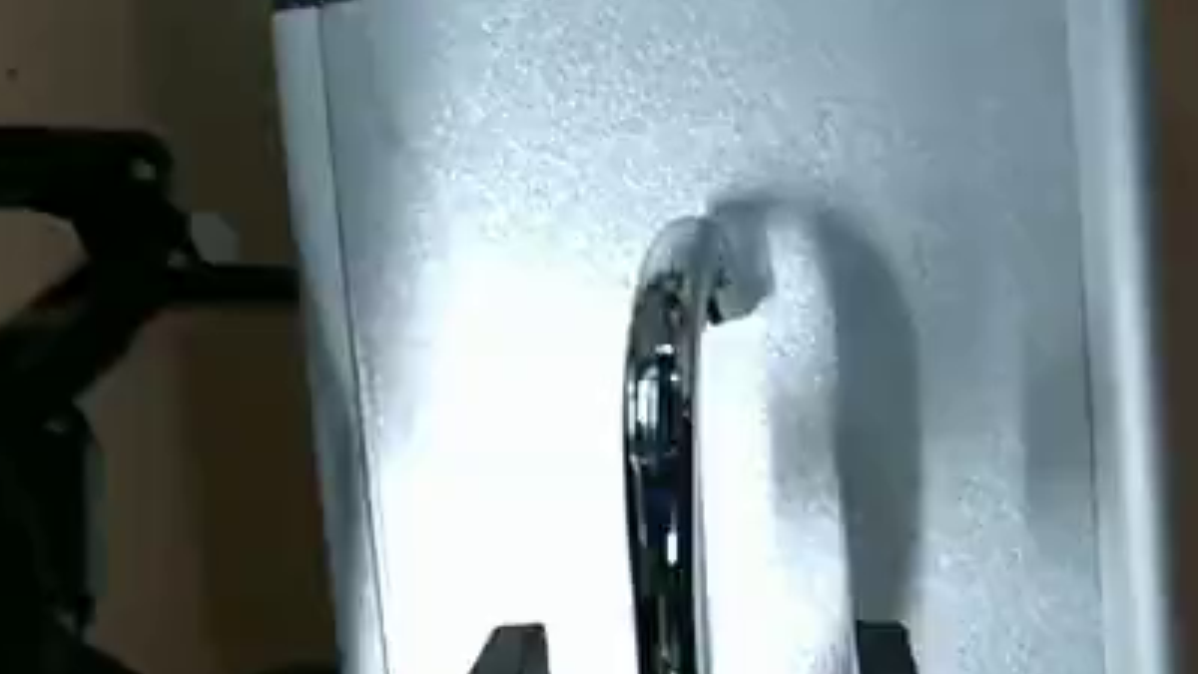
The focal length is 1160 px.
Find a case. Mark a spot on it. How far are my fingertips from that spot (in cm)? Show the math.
Where the fingertips would meet: pixel (707, 672), depth ≈ 15.6 cm
Case: pixel (843, 52), depth ≈ 19.5 cm
Forward = object depth - fingertip depth = 19.5 - 15.6 = 3.9 cm
Right of the fingertips ≈ 2.1 cm
Down from the fingertips ≈ -9.0 cm
Straight-line distance = √(forward² + right² + down²) = √(3.9² + 2.1² + (-9.0)²) = 10.0 cm
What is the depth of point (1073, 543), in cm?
19.8
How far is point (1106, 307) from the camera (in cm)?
19.3
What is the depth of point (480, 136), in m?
0.204
